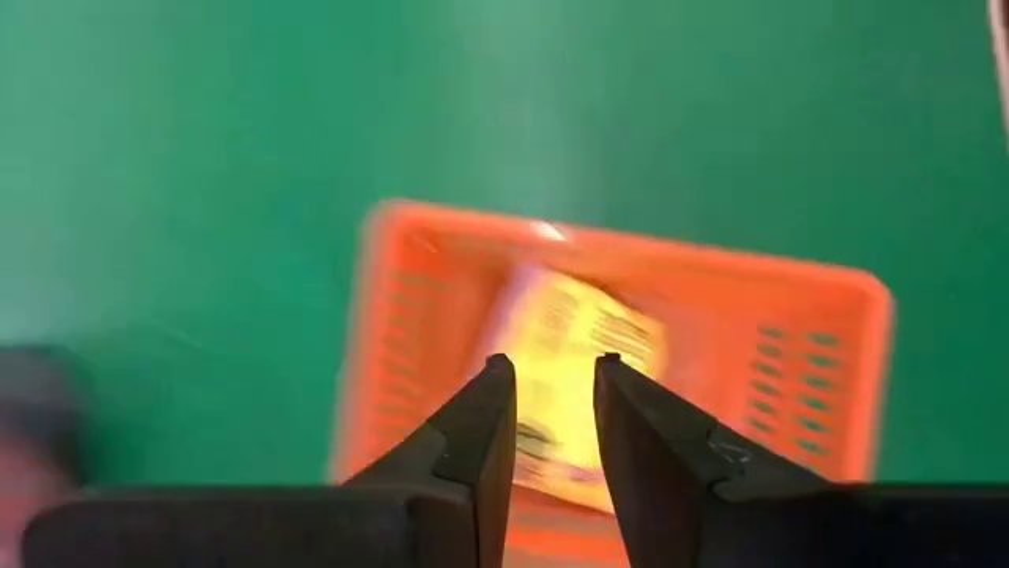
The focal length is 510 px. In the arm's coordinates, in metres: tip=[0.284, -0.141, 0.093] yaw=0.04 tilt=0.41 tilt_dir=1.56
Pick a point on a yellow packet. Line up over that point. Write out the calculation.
Yellow packet: at (565, 324)
Going straight down, the gripper lands at: (532, 354)
Gap right in the image: about 0.011 m
Gap up in the image: about 0.011 m
Image right, in the arm's axes = (cos(yaw), sin(yaw)) = (cos(0.04), sin(0.04)) = (0.999, 0.040)
Image up, in the arm's axes = (-sin(yaw), cos(yaw)) = (-0.040, 0.999)
Move = gap right * image right + gap up * image up = 0.011 * (0.999, 0.040) + 0.011 * (-0.040, 0.999) = (0.011, 0.011) m
Target = tip + move = (0.284, -0.141) + (0.011, 0.011) = (0.295, -0.130) m
Length of the move = sqrt(0.011^2 + 0.011^2) = 0.016 m
Lined up before moving (within 0.02 m)? 0.016 < 0.02, so yes
